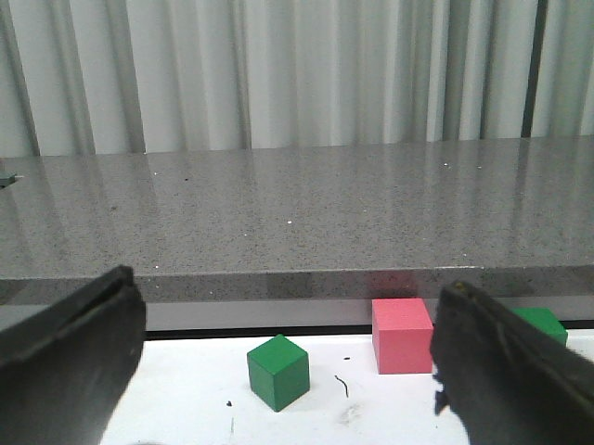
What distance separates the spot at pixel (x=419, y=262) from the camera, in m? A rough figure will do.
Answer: 0.56 m
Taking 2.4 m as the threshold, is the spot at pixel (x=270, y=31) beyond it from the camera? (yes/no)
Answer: No
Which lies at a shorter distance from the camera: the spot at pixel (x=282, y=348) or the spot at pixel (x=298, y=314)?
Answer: The spot at pixel (x=282, y=348)
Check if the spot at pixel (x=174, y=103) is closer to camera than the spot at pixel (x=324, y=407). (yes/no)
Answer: No
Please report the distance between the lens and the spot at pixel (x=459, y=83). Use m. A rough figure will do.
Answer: 1.12 m
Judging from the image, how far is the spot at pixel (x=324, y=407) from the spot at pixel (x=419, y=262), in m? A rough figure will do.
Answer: 0.20 m
